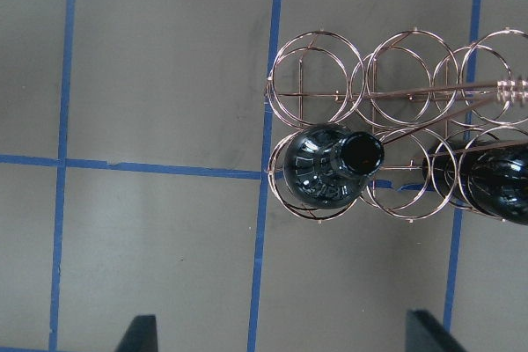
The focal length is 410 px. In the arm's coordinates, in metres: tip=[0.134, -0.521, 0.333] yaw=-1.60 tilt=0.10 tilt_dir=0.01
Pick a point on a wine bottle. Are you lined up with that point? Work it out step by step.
Wine bottle: pixel (331, 161)
Where the gripper would land: (260, 219)
Gap right in the image: about 0.042 m
Gap up in the image: about 0.064 m
Image right, in the arm's axes = (cos(yaw), sin(yaw)) = (cos(-1.60), sin(-1.60)) = (-0.029, -1.000)
Image up, in the arm's axes = (-sin(yaw), cos(yaw)) = (1.000, -0.029)
Move = gap right * image right + gap up * image up = 0.042 * (-0.029, -1.000) + 0.064 * (1.000, -0.029) = (0.063, -0.044) m
Target = tip + move = (0.134, -0.521) + (0.063, -0.044) = (0.197, -0.565) m
Distance to move = sqrt(0.063^2 + (-0.044)^2) = 0.077 m
Lined up (within 0.02 m)? 0.077 >= 0.02, so no
